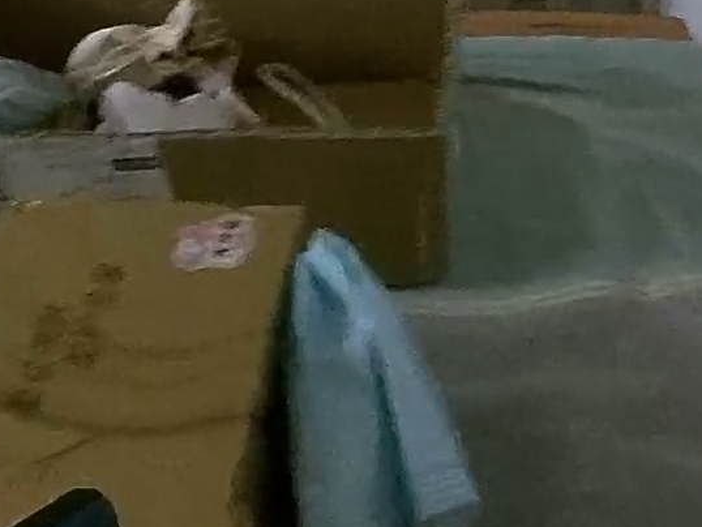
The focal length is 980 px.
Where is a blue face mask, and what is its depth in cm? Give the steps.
Location: (385, 495)
Edge pixels: (292, 448), (451, 426)
Size in pixels = sqrt((451 - 292)^2 + (448 - 426)^2) = 161 px
Actual size: about 3.8 cm
Depth = focal length * actual size / size in pixels = 980 * 3.8 / 161 = 23.1 cm
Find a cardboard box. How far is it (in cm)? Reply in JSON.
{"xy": [110, 342], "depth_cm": 23.0}
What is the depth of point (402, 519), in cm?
22.6
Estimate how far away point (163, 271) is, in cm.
25.1
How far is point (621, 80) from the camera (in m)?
0.44
